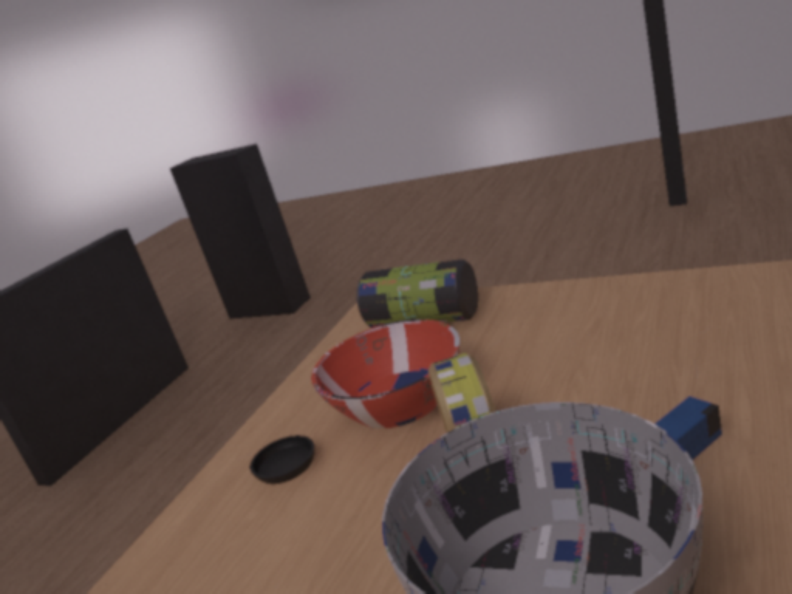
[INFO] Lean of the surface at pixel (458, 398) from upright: 48 degrees
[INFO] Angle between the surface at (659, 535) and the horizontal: 72 degrees
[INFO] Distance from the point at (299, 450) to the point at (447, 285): 0.23 m
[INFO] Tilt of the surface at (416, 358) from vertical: 34 degrees
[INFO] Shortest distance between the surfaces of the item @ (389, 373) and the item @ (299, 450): 0.03 m
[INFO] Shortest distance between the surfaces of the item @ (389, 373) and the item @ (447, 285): 0.06 m
